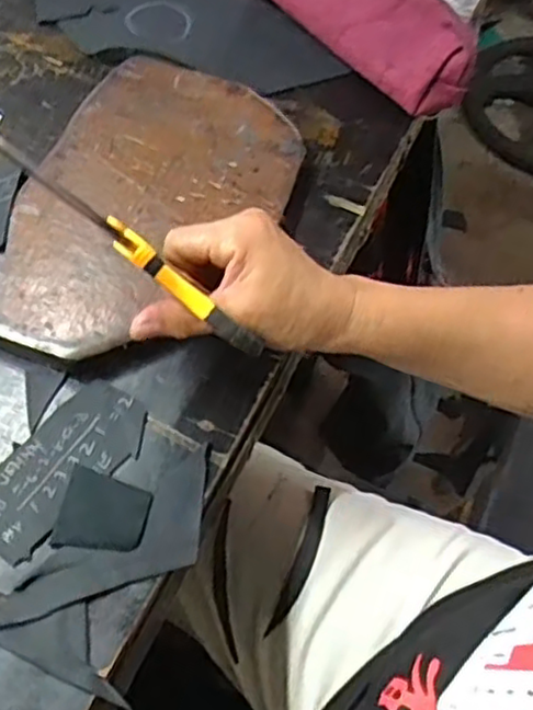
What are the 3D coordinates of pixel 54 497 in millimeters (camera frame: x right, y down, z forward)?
(-118, 79, 420)

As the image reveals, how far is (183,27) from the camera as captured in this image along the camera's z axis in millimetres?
630

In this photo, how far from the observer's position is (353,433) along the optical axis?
1.067m

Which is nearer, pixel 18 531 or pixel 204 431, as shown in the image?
pixel 18 531

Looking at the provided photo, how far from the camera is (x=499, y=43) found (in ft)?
5.542

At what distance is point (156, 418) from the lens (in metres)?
0.450

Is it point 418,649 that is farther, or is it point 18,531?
point 18,531

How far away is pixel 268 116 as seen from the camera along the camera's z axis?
55.9cm

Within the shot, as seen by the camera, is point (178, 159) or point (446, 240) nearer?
point (178, 159)

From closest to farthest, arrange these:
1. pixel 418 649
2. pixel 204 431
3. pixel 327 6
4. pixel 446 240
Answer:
pixel 418 649
pixel 204 431
pixel 327 6
pixel 446 240

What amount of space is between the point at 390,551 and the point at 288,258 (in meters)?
0.230

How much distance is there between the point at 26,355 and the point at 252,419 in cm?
14.4

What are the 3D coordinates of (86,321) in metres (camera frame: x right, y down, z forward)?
(-0.111, -0.021, 0.457)

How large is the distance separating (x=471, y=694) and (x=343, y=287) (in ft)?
0.707

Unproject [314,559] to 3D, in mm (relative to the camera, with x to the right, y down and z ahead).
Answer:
(31, 135, 515)

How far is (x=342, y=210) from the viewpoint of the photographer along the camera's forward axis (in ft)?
1.766

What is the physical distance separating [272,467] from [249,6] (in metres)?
0.416

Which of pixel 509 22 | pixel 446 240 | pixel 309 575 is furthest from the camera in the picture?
pixel 509 22

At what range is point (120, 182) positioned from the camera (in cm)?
51.8

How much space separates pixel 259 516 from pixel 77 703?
174 mm

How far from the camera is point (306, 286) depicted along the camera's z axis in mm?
416

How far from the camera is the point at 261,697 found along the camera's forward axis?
52.9 centimetres

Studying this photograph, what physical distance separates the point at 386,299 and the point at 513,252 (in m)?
1.151
